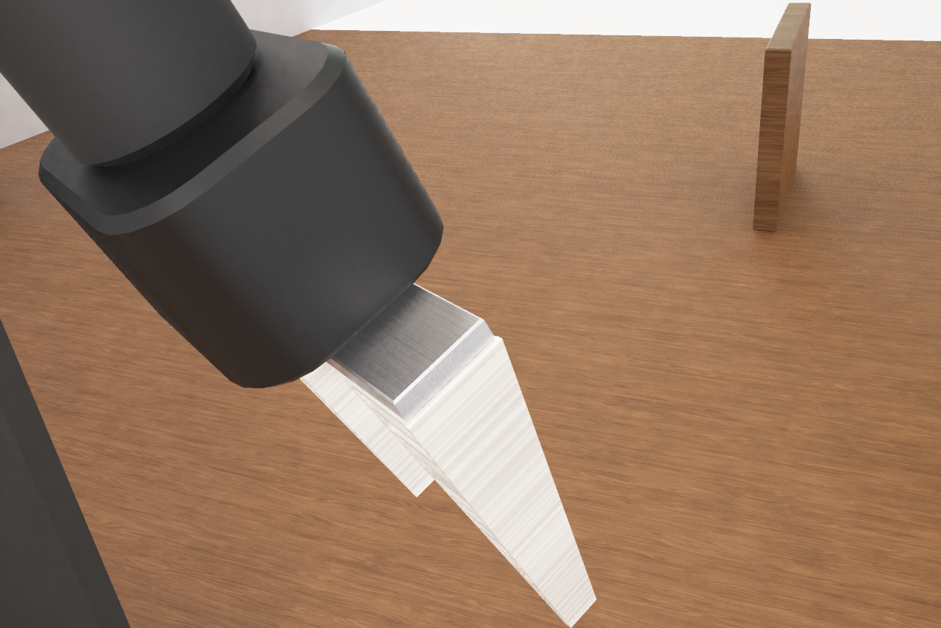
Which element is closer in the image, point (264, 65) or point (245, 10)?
point (264, 65)

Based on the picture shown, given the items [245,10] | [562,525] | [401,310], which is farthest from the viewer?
[245,10]

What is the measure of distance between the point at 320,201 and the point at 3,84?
4124mm

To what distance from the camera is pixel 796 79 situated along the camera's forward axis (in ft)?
8.381

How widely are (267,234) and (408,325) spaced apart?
0.034m

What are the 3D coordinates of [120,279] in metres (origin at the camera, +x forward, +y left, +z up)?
(2.727, 1.013, 0.099)

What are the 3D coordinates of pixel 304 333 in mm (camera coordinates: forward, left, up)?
(183, 32, -4)

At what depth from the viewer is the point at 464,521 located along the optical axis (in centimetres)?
175.7

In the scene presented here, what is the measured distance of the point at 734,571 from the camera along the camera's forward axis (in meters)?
1.593

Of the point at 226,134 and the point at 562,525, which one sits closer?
the point at 226,134

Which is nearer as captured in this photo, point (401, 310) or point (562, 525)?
point (401, 310)

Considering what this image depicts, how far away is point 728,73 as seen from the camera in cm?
375.3

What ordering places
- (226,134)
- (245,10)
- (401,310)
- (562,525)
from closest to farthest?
(226,134)
(401,310)
(562,525)
(245,10)

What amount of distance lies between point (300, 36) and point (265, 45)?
495.0 centimetres

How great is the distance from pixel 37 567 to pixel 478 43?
4.127m

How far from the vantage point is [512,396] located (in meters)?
0.192

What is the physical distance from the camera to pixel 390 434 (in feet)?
1.001

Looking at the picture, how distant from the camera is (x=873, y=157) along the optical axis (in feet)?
9.665

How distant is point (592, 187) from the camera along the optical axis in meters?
2.955

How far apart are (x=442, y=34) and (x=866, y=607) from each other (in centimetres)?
373.0

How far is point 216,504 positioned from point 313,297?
1786 mm

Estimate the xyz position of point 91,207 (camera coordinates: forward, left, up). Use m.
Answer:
(0.175, 0.070, 0.020)

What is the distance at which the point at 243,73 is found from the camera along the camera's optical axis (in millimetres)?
183
